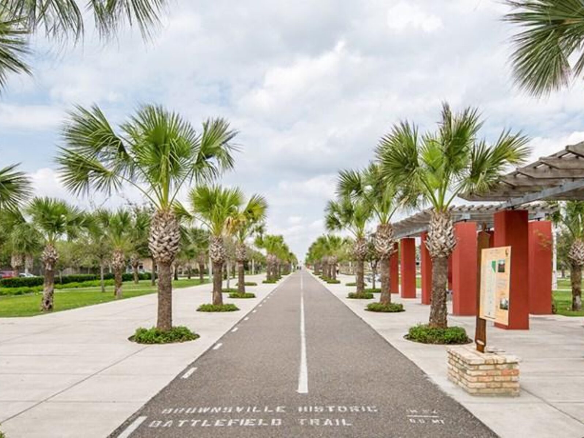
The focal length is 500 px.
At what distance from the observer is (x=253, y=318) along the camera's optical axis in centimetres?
1879

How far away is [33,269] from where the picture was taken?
252ft

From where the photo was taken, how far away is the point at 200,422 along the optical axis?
20.4 feet

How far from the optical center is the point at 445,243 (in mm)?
12893

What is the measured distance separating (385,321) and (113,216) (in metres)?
21.0

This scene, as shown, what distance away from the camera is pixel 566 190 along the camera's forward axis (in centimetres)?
1228

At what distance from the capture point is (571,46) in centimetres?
517

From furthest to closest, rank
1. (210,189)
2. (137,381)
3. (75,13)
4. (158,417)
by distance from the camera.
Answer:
(210,189)
(137,381)
(158,417)
(75,13)

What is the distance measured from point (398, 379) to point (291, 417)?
2823mm

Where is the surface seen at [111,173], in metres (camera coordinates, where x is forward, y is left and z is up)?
(12.97, 4.64, 1.16)

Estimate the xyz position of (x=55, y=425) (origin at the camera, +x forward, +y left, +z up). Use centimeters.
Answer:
(614, 288, -252)

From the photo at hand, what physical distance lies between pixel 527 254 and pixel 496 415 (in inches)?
396

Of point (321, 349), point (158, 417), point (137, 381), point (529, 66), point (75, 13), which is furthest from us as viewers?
point (321, 349)

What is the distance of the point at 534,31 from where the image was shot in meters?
4.97

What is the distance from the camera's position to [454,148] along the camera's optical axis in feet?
40.6

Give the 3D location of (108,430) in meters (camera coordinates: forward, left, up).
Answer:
(5.91, 2.15, -2.48)

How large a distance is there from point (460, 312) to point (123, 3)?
18.0 meters

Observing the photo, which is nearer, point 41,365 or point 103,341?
point 41,365

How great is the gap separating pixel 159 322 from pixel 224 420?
7441 millimetres

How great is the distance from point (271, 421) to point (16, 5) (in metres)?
5.09

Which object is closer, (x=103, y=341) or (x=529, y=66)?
(x=529, y=66)

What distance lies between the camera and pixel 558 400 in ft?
23.3

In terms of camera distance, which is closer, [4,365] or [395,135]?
[4,365]
